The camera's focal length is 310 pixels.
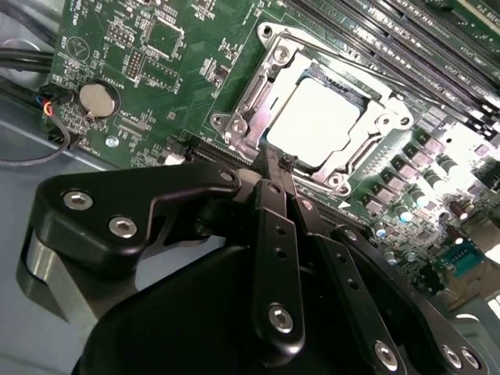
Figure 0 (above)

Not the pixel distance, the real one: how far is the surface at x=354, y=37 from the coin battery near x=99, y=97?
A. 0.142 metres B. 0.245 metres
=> A.
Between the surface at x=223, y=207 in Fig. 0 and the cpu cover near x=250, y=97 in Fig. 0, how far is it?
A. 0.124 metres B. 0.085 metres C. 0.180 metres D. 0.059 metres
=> B.
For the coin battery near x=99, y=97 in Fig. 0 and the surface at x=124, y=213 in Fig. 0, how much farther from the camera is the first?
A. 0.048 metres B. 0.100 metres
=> B.
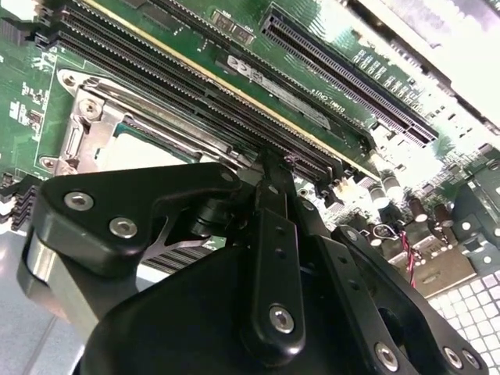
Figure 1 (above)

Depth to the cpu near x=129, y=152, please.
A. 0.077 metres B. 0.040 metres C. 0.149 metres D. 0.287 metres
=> C.
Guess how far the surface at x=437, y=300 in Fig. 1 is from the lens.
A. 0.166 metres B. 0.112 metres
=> A.
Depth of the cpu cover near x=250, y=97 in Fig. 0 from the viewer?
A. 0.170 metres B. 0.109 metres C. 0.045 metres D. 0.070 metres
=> A.
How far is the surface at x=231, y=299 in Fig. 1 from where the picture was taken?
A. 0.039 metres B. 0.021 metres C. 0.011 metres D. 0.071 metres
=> D.
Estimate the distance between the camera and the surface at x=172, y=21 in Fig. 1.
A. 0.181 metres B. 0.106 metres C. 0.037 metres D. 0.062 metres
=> B.
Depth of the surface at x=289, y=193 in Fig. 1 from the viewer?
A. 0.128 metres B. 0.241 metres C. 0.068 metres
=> A.
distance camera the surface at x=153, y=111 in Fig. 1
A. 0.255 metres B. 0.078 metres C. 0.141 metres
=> C.
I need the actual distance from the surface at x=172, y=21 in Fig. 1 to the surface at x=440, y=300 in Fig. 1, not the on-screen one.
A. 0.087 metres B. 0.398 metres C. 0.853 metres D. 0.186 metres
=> D.
